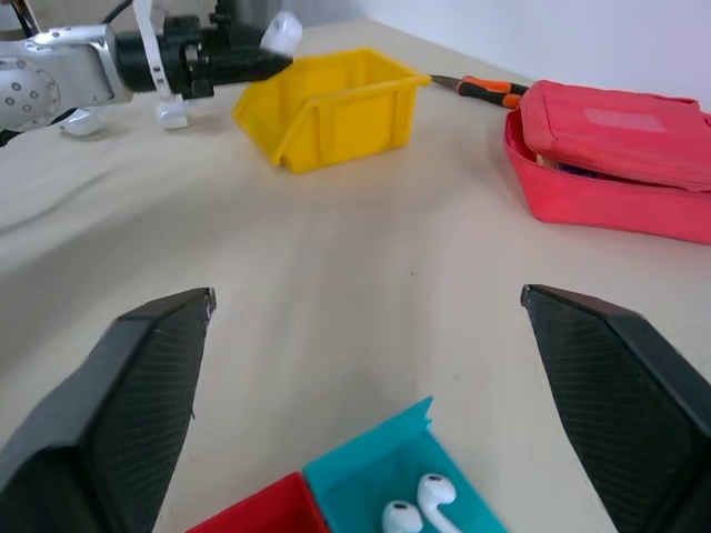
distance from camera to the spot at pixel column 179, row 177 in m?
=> About 0.443 m
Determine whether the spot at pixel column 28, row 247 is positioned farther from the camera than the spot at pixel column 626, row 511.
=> Yes
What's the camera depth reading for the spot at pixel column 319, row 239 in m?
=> About 0.371 m
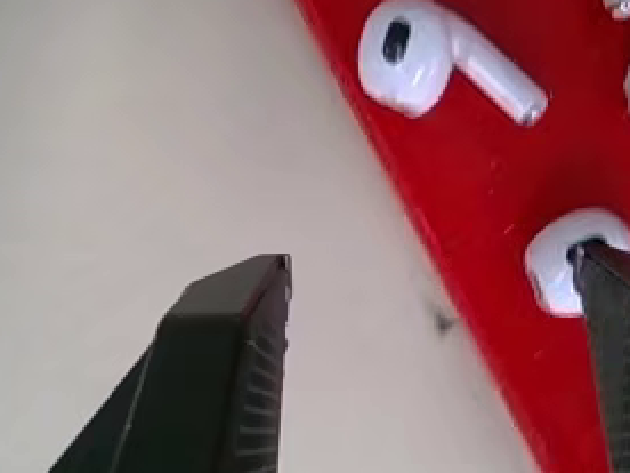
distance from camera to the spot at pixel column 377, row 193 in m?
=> About 0.165 m
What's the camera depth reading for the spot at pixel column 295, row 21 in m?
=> About 0.164 m
